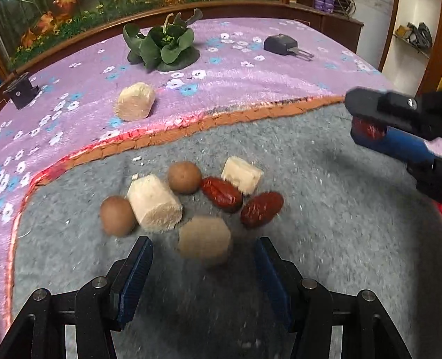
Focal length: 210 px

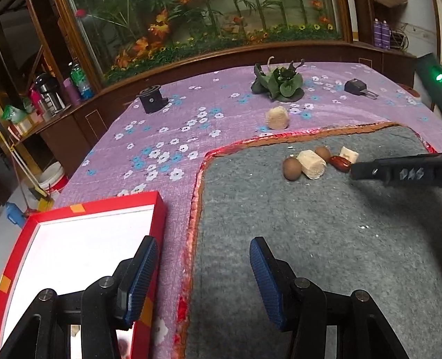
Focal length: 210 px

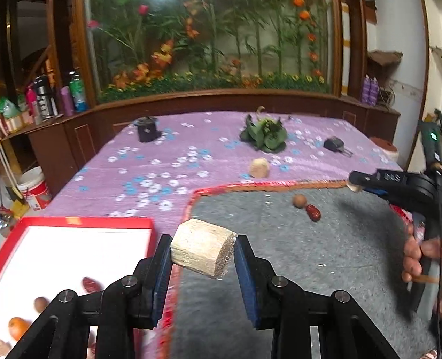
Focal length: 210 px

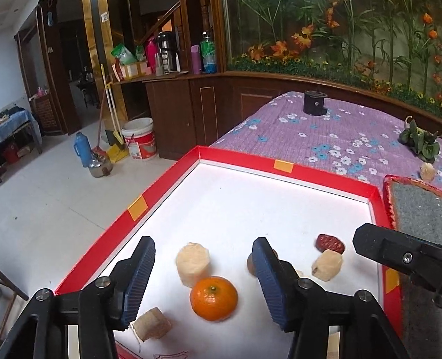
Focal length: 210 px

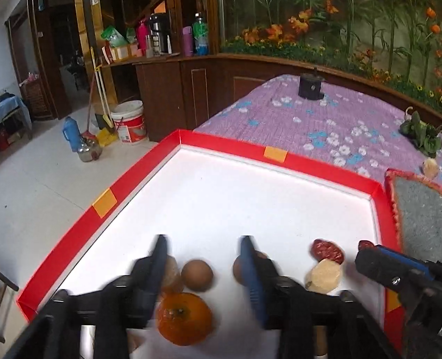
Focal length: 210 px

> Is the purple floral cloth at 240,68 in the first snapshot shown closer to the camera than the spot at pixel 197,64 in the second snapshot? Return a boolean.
true
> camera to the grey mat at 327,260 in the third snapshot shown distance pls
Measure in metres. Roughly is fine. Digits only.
0.25
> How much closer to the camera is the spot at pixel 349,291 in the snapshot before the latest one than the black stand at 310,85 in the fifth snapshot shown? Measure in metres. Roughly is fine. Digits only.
0.34
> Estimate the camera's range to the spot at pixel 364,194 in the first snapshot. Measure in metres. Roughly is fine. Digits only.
0.15
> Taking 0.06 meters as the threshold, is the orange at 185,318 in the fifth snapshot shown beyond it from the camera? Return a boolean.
true
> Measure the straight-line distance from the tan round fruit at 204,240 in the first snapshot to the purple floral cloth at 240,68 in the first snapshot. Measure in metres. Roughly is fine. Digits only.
0.25
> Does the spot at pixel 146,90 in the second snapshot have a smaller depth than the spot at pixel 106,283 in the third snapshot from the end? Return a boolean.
false
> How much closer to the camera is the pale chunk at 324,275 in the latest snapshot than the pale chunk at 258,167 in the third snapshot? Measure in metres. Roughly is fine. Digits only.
0.28
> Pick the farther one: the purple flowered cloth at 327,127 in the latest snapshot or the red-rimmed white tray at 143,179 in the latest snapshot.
purple flowered cloth
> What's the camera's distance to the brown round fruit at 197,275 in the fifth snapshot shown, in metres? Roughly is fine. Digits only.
0.13
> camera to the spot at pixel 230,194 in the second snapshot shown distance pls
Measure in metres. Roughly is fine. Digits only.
0.26
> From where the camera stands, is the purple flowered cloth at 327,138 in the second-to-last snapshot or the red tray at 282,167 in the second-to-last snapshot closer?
red tray
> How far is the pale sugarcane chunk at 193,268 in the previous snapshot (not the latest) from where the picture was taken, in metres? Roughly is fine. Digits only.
0.14
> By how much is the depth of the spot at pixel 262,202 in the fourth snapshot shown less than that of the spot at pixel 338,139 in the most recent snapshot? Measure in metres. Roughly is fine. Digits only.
0.10
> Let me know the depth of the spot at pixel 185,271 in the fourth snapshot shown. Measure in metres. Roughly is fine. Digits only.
0.14
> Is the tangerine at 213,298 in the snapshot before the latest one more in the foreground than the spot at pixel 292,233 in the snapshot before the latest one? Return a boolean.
true
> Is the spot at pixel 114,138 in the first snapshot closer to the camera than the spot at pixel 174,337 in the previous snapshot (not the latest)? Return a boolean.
false
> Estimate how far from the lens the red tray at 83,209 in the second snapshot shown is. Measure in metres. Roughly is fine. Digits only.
0.26
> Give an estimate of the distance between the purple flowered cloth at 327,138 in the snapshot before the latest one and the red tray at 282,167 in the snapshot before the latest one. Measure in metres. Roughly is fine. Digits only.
0.23
